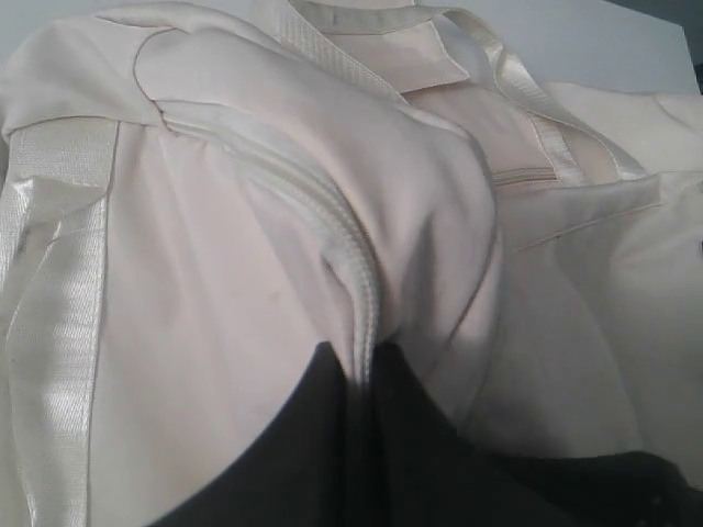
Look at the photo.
What depth does the camera see point (33, 426) at? Round it. -> About 21 centimetres.
What is the Euclidean distance between point (302, 424) and point (40, 21)? Round it. -> About 29 centimetres.
Report the depth value at point (40, 21). Round it. -> About 28 centimetres.
ok so point (510, 490) and point (568, 74), which one is further away from the camera in this shot -> Point (568, 74).
Find the depth of point (406, 368). Round it. -> About 10 centimetres.
Point (302, 424) closer than 4 centimetres to the lens? True or false? -> False.
